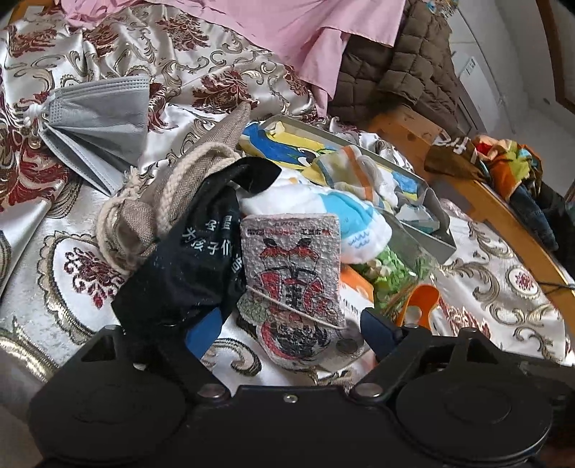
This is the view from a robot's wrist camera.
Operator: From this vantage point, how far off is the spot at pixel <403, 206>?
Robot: about 0.374 meters
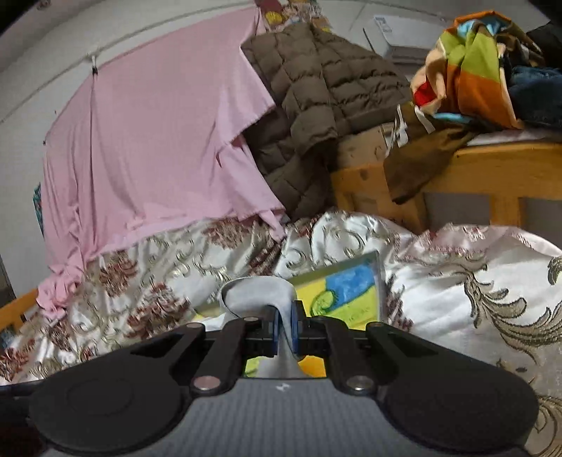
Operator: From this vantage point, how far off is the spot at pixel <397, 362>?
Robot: about 0.060 meters
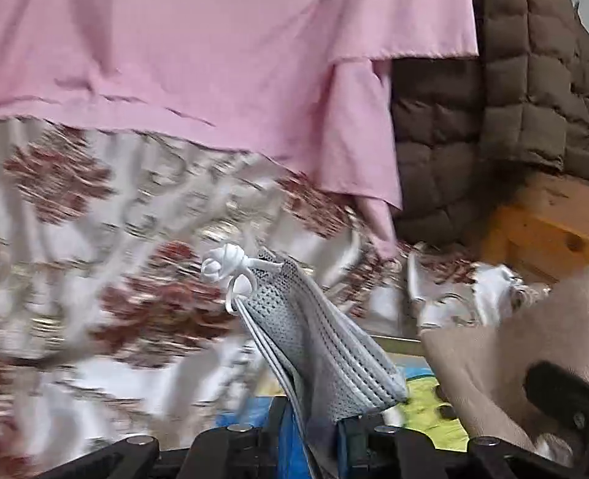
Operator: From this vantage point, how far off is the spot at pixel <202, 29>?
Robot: about 0.859 meters
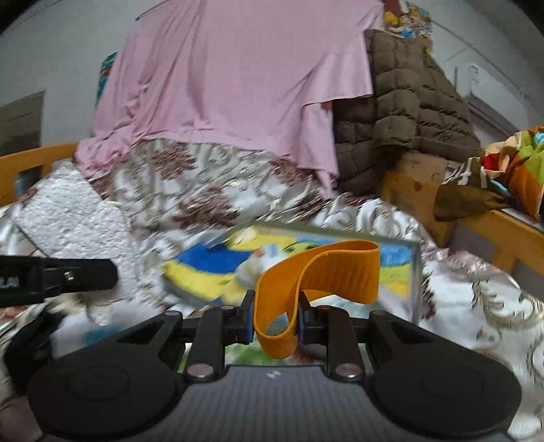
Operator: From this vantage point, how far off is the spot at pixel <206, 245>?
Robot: about 0.435 meters
